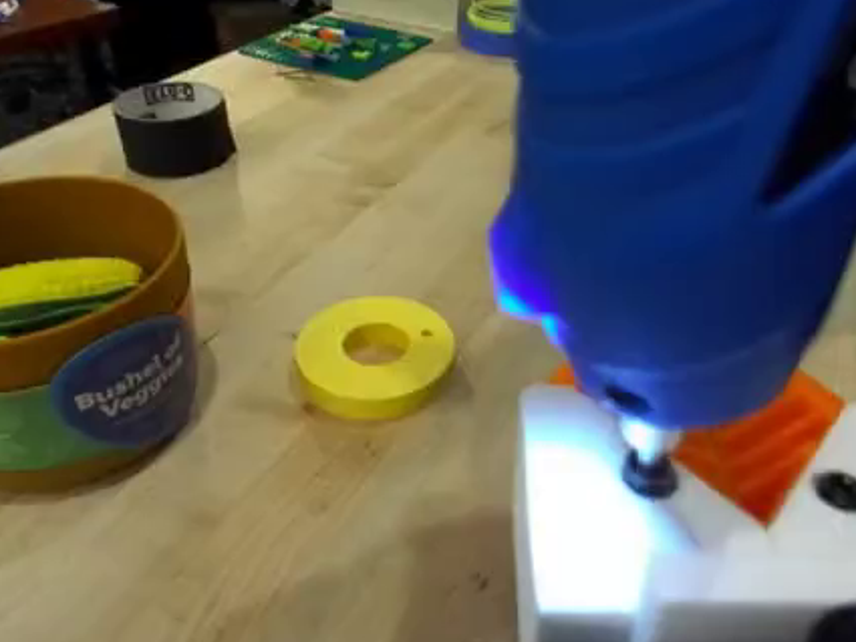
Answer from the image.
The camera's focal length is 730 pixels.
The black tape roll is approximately 8.4cm in width.
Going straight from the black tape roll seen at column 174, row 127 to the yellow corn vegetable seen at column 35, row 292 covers 25.8cm.
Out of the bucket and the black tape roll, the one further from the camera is the black tape roll.
